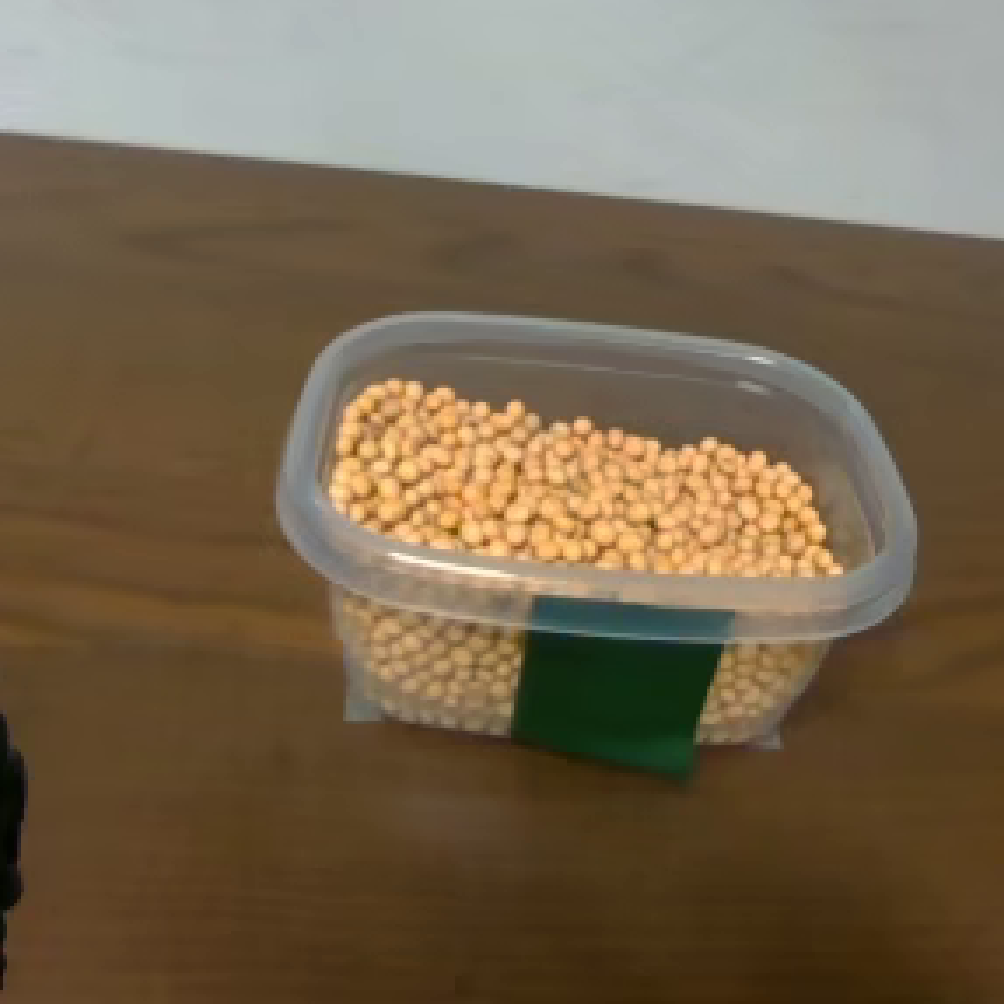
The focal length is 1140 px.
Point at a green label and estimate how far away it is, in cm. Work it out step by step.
Position in the image: (610, 701)
Opposite edges: (526, 662), (705, 695)
Size in the image = sqrt((705 - 526)^2 + (695 - 662)^2) = 182 px
Actual size: about 4.4 cm
Distance = focal length * actual size / size in the image = 1140 * 4.4 / 182 = 27.6 cm
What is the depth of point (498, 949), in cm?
25.0
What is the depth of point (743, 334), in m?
0.51
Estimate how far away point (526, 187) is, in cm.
61.3
